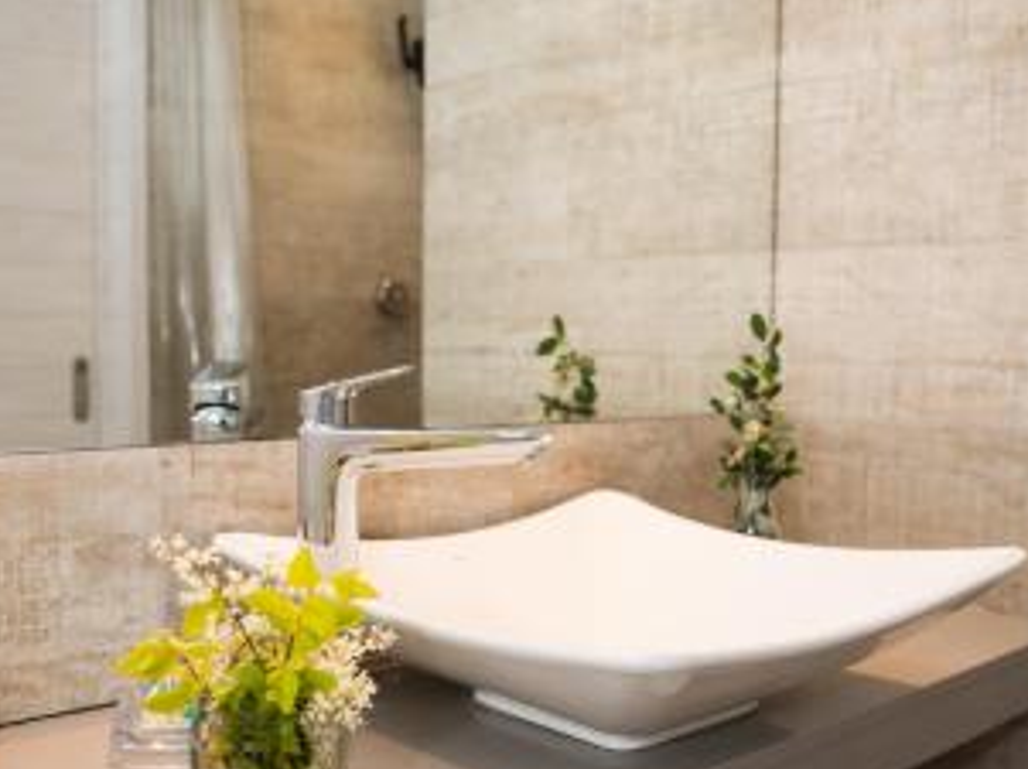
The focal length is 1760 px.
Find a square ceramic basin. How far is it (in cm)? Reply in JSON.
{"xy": [636, 610], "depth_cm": 132.4}
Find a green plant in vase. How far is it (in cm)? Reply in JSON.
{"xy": [261, 685], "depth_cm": 95.1}
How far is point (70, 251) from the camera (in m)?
1.17
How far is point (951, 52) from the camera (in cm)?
153.9
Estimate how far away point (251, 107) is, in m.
1.28
